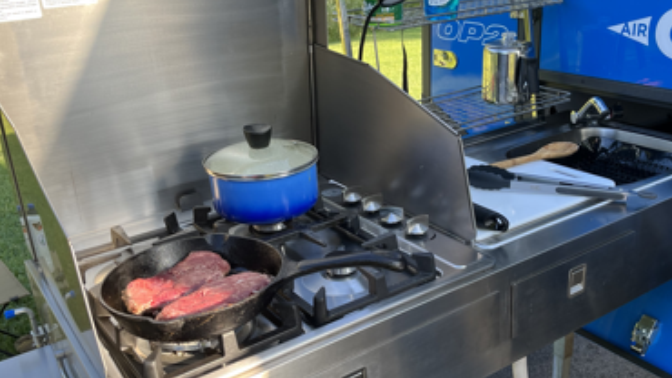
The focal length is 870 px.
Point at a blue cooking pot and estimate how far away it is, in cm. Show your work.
Pixel: (264, 179)
Opposite edges: (211, 180), (316, 175)
Apparent size = √((316 - 211)² + (180 - 175)²) = 105 px
Real size ≈ 16.2 cm
Distance from the camera = focal length · real size / apparent size = 870 · 16.2 / 105 = 134.2 cm
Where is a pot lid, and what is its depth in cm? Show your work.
Pixel: (260, 157)
Opposite edges: (204, 160), (316, 151)
Apparent size = √((316 - 204)² + (160 - 151)²) = 112 px
Real size ≈ 17.7 cm
Distance from the camera = focal length · real size / apparent size = 870 · 17.7 / 112 = 137.5 cm
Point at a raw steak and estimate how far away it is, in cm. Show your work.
Pixel: (215, 295)
Opposite edges: (157, 317), (269, 277)
Apparent size = √((269 - 157)² + (317 - 277)²) = 119 px
Real size ≈ 15.6 cm
Distance from the camera = focal length · real size / apparent size = 870 · 15.6 / 119 = 114.1 cm
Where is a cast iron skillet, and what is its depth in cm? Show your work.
Pixel: (235, 257)
Opposite edges: (100, 300), (402, 253)
Apparent size = √((402 - 100)² + (300 - 253)²) = 306 px
Real size ≈ 41.8 cm
Distance from the camera = focal length · real size / apparent size = 870 · 41.8 / 306 = 118.8 cm
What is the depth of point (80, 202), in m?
1.411
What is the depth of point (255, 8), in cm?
151.2
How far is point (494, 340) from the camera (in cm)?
125.5
